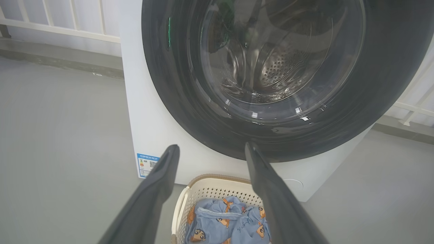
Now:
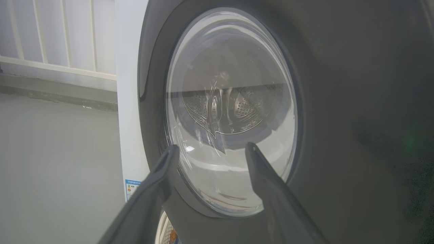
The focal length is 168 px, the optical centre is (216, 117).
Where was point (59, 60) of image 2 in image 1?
[65, 23]
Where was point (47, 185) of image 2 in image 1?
[57, 155]
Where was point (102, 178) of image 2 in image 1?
[114, 149]
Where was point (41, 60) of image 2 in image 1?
[46, 22]
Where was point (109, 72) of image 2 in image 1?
[118, 35]
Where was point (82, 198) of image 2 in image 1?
[93, 169]
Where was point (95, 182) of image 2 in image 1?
[106, 154]
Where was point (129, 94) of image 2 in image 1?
[137, 49]
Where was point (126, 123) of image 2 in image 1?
[135, 88]
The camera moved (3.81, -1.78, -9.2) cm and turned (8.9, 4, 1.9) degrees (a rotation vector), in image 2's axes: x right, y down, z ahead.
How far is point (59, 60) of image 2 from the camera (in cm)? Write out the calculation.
Same point in image 1: (65, 23)
Lens distortion: too large to triangulate
Depth ≈ 107.6 cm
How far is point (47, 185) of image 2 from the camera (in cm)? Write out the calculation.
Same point in image 1: (57, 155)
Lens distortion: too large to triangulate
Depth ≈ 58.6 cm
